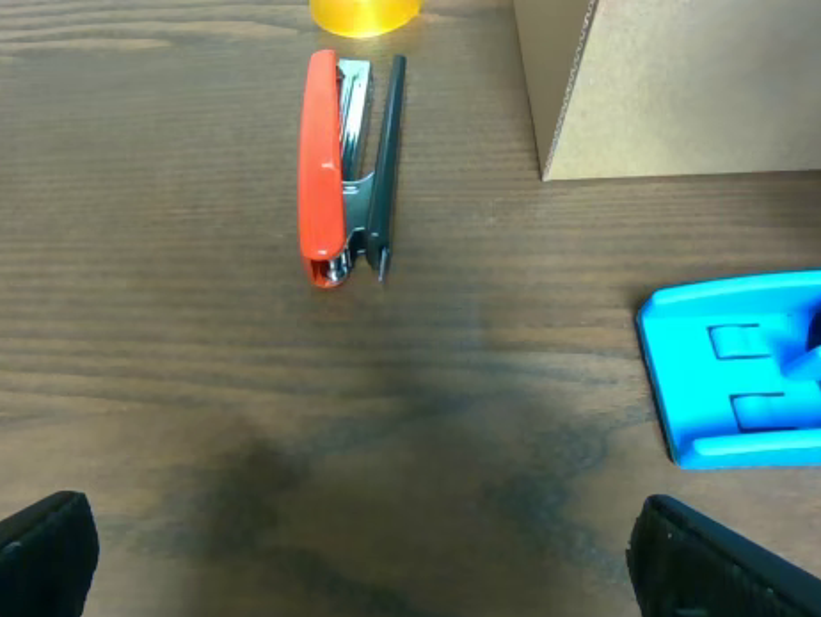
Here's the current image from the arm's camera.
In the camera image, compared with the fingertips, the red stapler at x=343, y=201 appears higher.
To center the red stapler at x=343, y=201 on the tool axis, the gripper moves 0.4 centimetres to the left and 2.2 centimetres up.
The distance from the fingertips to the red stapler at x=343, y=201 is 12.8 centimetres.
